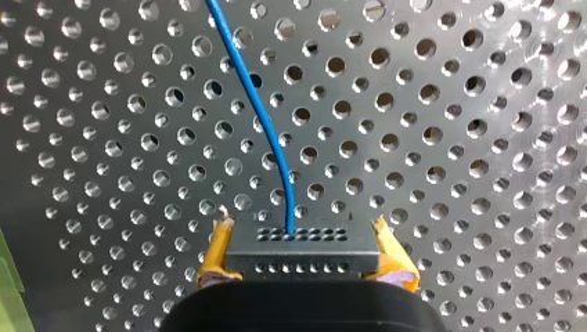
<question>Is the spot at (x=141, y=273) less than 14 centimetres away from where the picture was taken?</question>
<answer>No</answer>
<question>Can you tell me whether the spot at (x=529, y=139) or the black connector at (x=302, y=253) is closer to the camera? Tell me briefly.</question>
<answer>The black connector at (x=302, y=253) is closer to the camera.</answer>
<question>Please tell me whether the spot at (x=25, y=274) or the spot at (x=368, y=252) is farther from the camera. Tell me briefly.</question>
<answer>The spot at (x=25, y=274) is further away.</answer>
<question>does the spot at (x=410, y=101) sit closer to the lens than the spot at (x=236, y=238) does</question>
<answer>No</answer>
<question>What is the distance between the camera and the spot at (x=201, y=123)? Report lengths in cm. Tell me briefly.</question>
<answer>The spot at (x=201, y=123) sits about 21.0 centimetres away.</answer>
